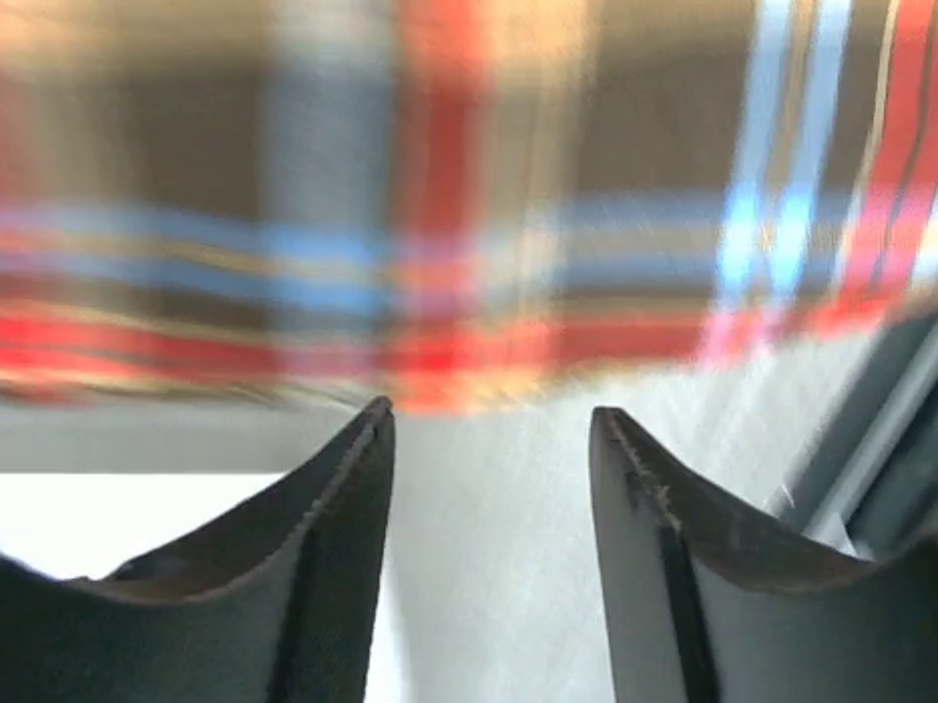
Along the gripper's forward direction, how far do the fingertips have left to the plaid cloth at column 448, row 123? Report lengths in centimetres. 7.0
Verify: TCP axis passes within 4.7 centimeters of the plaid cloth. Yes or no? Yes
